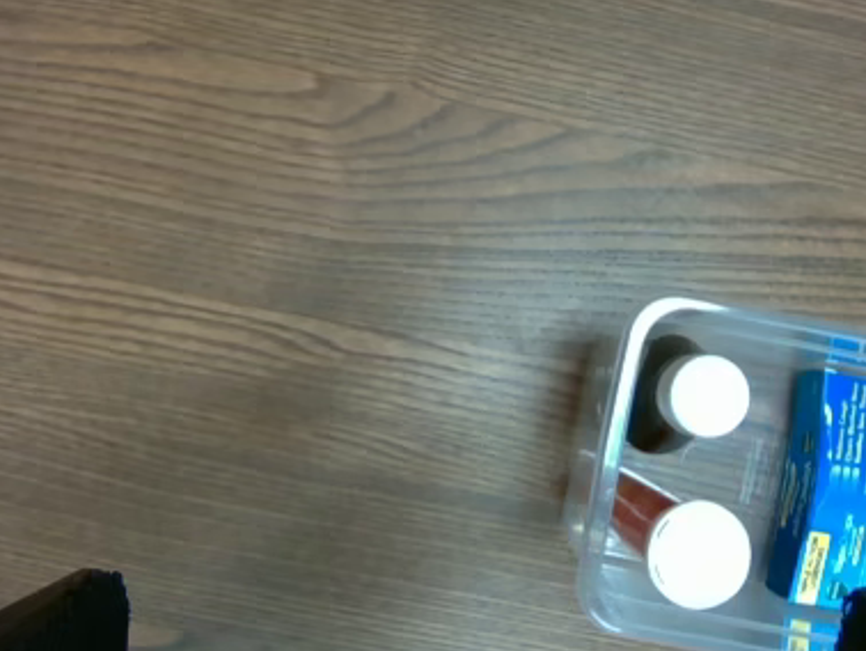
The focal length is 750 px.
(1) Fingertips to the container at x=722, y=471, what's the distance in centimetres?
Solution: 31.7 centimeters.
